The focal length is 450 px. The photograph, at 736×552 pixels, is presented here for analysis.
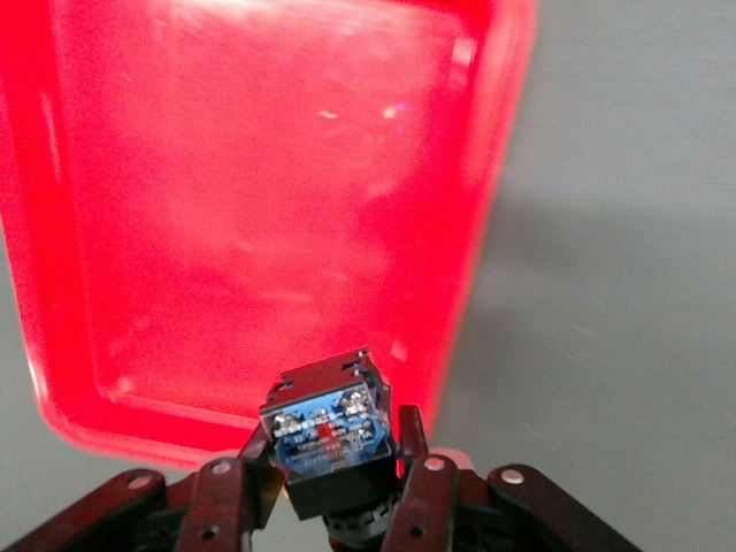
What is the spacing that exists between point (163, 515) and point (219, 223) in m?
0.190

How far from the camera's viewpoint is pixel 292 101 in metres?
0.237

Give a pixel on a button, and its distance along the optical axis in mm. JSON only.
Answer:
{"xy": [327, 432], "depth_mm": 128}

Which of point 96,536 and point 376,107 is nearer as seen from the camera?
point 96,536

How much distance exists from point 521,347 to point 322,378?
0.180 meters

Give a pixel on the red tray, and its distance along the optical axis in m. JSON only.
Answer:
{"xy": [247, 184], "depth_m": 0.256}

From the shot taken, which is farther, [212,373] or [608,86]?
[212,373]

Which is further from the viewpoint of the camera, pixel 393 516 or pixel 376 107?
pixel 376 107

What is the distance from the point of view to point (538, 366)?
28.5 cm

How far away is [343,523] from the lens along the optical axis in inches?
5.20

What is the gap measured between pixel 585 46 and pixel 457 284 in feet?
0.449

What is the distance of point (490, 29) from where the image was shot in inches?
8.40

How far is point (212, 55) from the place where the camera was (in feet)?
0.762

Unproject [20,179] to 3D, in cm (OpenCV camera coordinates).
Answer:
(-19.4, -5.6, 24.4)

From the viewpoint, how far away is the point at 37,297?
0.273 m

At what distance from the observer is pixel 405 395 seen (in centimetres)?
29.8

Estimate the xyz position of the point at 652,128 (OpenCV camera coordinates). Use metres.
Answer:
(0.144, -0.078, 0.226)

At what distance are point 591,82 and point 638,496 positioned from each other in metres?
0.284

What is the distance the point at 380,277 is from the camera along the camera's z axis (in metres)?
0.270
